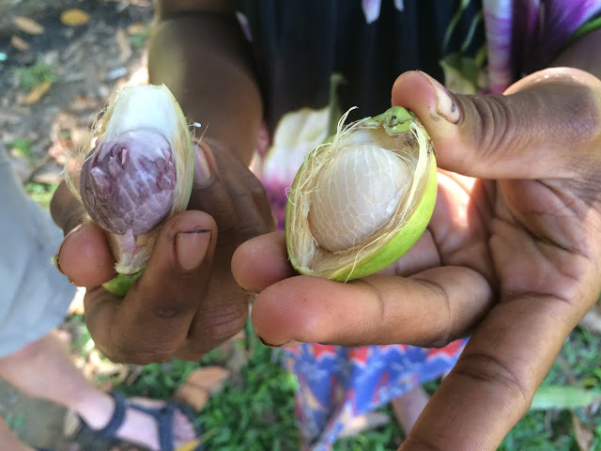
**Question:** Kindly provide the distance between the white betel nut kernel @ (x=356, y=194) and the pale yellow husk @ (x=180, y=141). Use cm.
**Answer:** Roughly 4.7 cm.

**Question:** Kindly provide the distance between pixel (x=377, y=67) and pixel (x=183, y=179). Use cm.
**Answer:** Roughly 9.1 cm.

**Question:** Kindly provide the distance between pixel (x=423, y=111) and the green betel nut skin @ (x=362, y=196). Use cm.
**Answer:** Roughly 2.5 cm.

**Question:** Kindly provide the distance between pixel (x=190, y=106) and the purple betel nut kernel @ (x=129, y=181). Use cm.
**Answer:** Roughly 7.0 cm.

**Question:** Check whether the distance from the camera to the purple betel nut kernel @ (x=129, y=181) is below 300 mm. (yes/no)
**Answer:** Yes.

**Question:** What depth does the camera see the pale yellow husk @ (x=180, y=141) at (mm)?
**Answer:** Roughly 185 mm.

